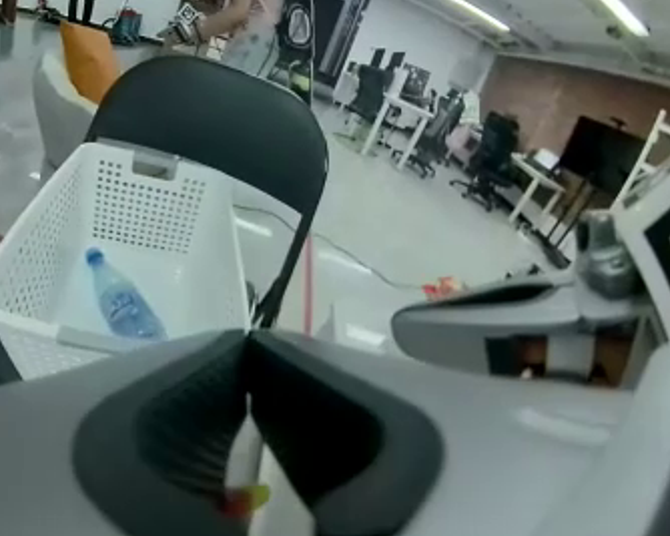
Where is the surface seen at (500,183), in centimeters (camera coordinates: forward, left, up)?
(406.3, -232.0, 102.7)

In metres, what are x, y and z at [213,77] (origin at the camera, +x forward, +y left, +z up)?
(0.419, 0.197, 0.325)

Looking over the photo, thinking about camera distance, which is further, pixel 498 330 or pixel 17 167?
pixel 17 167

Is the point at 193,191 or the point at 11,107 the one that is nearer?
the point at 193,191

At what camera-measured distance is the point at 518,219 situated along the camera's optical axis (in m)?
4.287

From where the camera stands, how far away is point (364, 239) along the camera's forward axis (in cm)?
192.8

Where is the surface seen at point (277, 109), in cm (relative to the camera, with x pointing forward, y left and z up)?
(46.4, 8.8, 26.9)

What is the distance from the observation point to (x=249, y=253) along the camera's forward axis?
4.370 feet

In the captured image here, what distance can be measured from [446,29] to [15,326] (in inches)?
255.04

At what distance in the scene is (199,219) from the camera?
514 millimetres

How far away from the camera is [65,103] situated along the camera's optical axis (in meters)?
0.733

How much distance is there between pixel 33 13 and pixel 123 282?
572.7cm

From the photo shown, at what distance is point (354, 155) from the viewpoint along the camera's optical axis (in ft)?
10.653

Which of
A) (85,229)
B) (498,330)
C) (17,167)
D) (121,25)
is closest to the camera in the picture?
(498,330)

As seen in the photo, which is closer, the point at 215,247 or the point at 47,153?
the point at 215,247

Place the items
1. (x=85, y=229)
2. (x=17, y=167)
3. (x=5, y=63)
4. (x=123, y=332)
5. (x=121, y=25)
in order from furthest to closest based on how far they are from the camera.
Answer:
(x=121, y=25), (x=5, y=63), (x=17, y=167), (x=85, y=229), (x=123, y=332)

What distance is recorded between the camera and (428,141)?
3.605m

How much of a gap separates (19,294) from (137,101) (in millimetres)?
371

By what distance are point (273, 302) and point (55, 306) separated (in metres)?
0.357

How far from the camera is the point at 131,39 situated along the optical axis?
253.3cm

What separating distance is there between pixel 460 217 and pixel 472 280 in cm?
123.3

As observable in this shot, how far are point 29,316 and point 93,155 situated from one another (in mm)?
270

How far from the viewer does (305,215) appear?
0.516 metres
